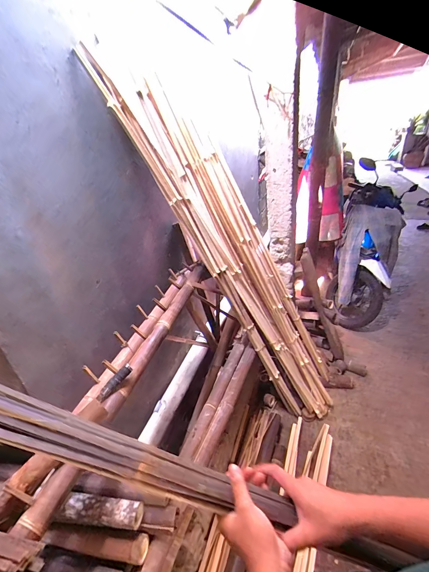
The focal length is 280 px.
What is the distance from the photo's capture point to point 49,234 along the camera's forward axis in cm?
90.5

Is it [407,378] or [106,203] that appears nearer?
[106,203]

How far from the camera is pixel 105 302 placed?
1169mm

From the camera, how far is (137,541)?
2.668 feet

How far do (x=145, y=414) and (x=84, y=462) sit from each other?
116.7 cm

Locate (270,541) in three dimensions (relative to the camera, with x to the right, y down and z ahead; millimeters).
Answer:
(74, 340, 367)

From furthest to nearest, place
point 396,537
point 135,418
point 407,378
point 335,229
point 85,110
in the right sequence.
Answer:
point 335,229 → point 407,378 → point 135,418 → point 85,110 → point 396,537

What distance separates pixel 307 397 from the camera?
5.409 ft

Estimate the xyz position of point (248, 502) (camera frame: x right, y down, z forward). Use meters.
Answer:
(0.049, 0.315, 0.401)

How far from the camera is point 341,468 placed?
142.0cm

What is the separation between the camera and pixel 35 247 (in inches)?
33.90

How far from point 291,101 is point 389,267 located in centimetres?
158.5

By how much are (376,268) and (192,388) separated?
1.67 m

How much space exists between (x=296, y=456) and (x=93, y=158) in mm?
1673

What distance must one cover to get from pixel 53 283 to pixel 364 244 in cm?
202.9

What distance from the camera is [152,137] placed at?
1080 millimetres

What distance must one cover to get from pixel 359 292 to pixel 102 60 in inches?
86.29

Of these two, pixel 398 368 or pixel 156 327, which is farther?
pixel 398 368

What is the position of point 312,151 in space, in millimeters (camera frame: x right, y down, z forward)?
(609, -837, 1729)

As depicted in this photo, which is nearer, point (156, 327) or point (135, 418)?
point (156, 327)

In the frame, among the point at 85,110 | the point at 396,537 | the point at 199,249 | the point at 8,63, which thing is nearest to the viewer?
the point at 396,537

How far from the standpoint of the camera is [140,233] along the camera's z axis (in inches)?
51.46

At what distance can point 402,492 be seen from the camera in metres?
1.31
